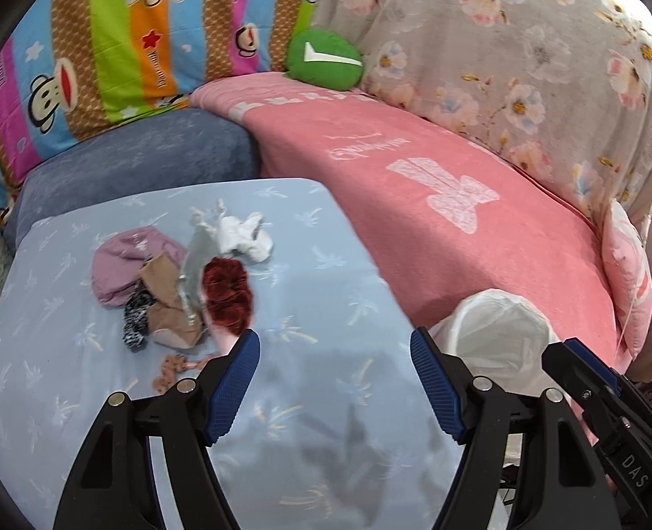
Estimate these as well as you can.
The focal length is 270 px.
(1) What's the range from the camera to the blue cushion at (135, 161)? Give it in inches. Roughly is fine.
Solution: It's roughly 19 inches from the lens.
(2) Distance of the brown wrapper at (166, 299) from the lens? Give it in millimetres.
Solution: It's 217 millimetres away.
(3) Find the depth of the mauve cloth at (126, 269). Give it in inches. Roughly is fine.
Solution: Its depth is about 10 inches.
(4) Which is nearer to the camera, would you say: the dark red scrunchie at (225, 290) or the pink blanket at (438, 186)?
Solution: The dark red scrunchie is closer to the camera.
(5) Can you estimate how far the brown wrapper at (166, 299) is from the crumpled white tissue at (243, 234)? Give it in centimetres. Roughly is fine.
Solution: It's about 14 centimetres.
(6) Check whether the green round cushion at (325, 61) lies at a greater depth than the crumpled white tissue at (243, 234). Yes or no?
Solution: Yes.
